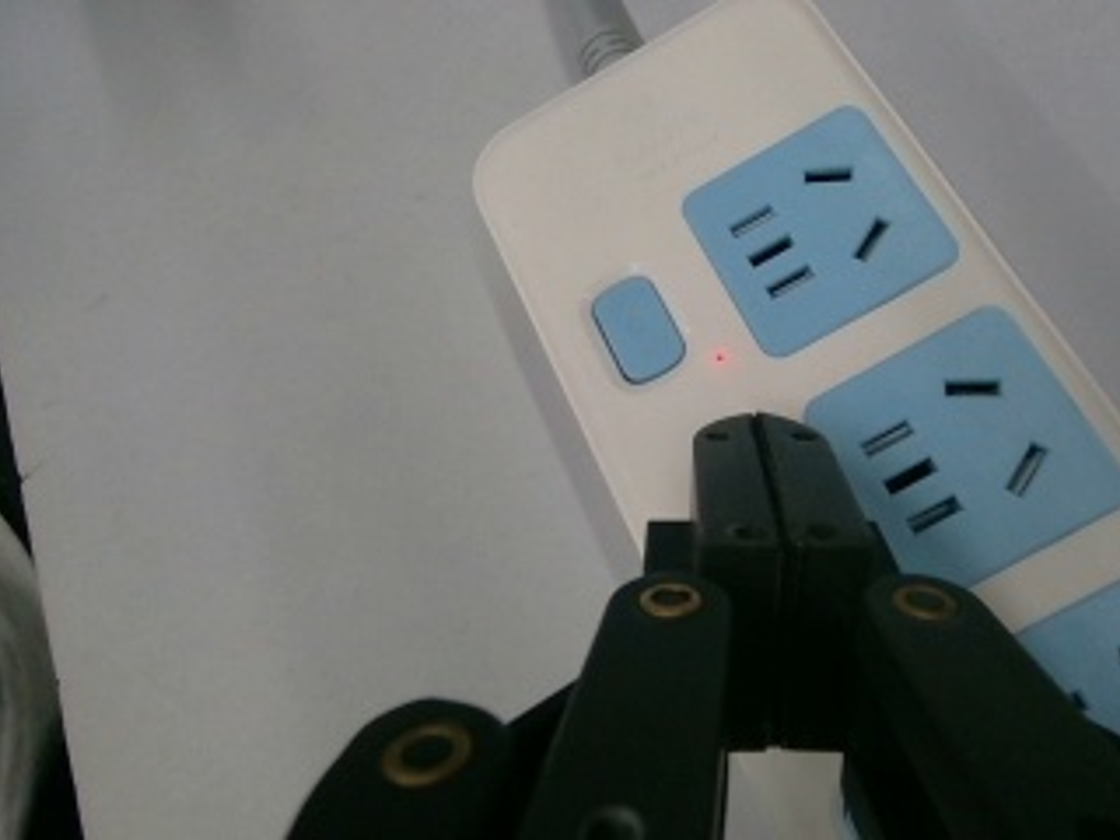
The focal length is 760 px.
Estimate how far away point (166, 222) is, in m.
0.195
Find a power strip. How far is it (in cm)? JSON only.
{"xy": [754, 264], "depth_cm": 12.3}
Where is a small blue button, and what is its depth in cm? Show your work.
Pixel: (635, 323)
Endpoints: (607, 345), (667, 315)
Size in pixels = √((667 − 607)² + (345 − 315)²) = 67 px
Actual size ≈ 1.1 cm
Depth = focal length × actual size ÷ size in pixels = 760 × 1.1 ÷ 67 = 12.5 cm
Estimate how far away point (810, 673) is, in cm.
7.5
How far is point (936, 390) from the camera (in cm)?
11.1
